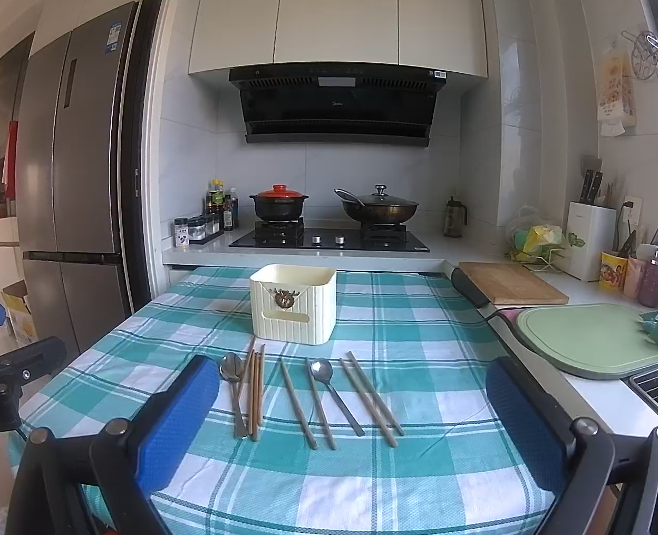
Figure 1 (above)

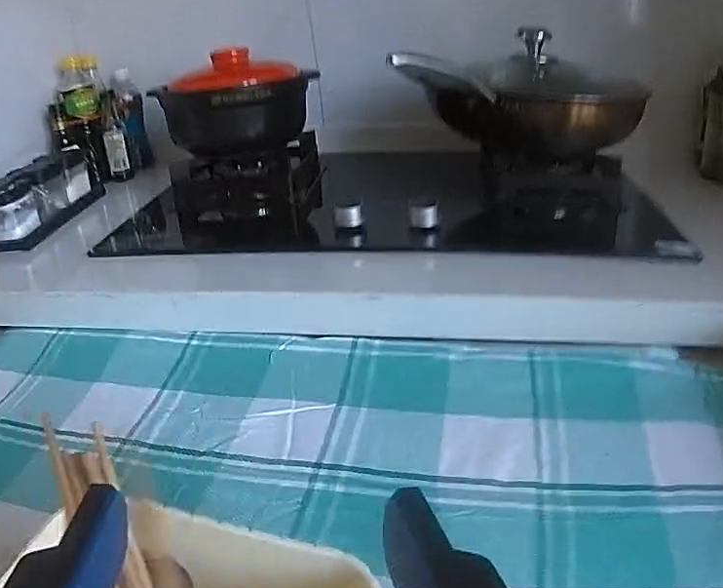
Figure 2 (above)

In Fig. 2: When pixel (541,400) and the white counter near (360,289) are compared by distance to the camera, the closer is pixel (541,400).
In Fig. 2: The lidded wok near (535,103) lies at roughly 65.4 centimetres from the camera.
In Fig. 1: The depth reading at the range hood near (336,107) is 133.9 centimetres.
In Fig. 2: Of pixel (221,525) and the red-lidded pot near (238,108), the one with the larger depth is the red-lidded pot near (238,108).
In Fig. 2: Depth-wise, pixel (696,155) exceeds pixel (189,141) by 19.0 centimetres.
